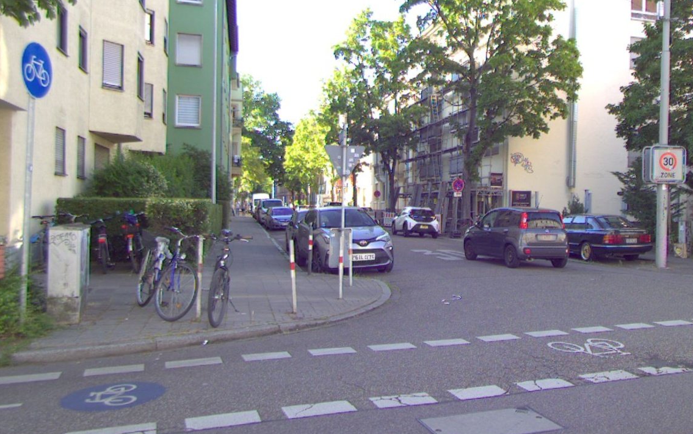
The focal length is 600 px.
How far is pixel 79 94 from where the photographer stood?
16625mm

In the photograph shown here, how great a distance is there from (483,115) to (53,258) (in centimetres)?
2355

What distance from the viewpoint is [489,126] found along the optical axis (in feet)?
99.9

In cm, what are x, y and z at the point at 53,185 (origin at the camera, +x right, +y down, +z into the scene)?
(-659, -70, 1450)

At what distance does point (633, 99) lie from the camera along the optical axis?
814 inches

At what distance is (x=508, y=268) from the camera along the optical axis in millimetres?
13621

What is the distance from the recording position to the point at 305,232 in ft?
40.9

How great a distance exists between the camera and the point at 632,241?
16.8 metres

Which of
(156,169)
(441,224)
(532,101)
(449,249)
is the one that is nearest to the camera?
(156,169)

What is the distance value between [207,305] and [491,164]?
27757 millimetres

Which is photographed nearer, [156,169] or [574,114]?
[156,169]

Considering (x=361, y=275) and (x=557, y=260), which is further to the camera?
(x=557, y=260)

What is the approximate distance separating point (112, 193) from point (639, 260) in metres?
13.7

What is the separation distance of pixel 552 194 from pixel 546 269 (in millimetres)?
20431

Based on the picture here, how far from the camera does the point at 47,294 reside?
731cm

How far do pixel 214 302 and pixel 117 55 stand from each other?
11.9 metres

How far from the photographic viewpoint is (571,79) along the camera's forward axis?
28.3 m

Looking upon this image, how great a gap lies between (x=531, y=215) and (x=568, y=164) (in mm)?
19533

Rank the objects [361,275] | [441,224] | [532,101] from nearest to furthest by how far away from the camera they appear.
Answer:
[361,275], [532,101], [441,224]

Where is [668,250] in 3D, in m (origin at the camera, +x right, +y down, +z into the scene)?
(10.42, 1.06, 18.46)

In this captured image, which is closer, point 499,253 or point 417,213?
point 499,253

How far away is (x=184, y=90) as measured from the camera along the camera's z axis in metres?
30.9

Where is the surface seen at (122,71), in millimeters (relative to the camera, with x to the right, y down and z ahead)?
(-6366, -4022, 18074)
